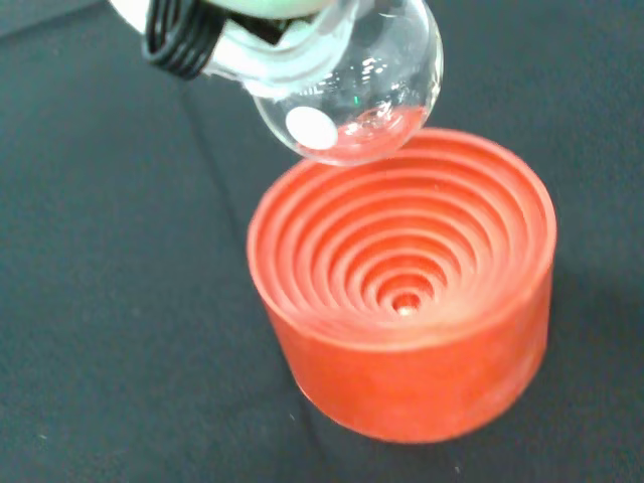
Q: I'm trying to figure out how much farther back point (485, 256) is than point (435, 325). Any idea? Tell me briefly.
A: 27 millimeters more distance.
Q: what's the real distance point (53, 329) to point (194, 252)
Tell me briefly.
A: Straight line: 65 millimeters.
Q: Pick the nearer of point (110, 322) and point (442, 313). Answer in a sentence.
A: That's point (442, 313).
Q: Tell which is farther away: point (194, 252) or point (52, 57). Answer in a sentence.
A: I think point (52, 57).
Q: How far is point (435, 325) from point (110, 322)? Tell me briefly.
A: ~144 millimeters
